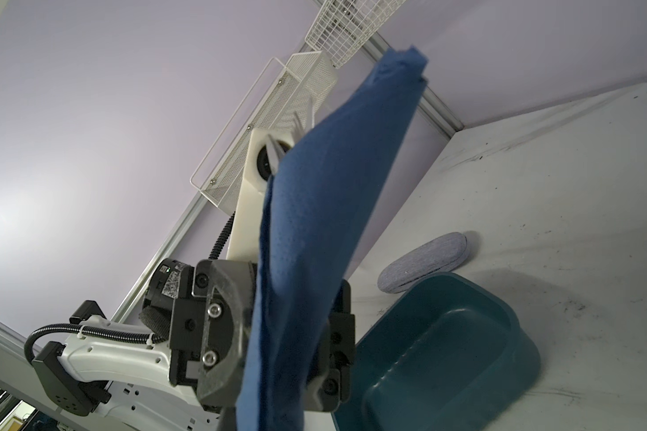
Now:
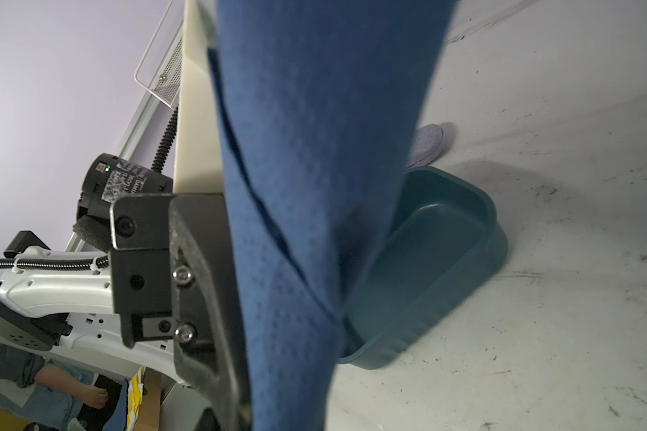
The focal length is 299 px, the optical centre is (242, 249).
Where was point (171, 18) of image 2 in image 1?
[225, 138]
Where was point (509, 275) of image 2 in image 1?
[546, 391]
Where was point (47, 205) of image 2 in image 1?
[102, 279]
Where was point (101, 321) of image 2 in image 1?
[137, 393]
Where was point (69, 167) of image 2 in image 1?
[126, 248]
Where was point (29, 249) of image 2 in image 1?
[92, 317]
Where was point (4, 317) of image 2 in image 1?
[59, 377]
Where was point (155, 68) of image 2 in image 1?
[208, 173]
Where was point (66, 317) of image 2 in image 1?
[107, 385]
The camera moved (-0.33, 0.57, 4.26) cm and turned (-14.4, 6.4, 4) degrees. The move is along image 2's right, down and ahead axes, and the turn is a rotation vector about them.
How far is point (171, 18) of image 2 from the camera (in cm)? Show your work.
Same point in image 1: (225, 138)
Lens distortion: small, but non-square pixels can throw off triangulation
Depth by eye: about 54.8 cm
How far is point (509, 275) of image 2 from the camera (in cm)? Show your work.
Same point in image 1: (546, 391)
Lens distortion: small, but non-square pixels can throw off triangulation
Depth by eye: about 30.5 cm
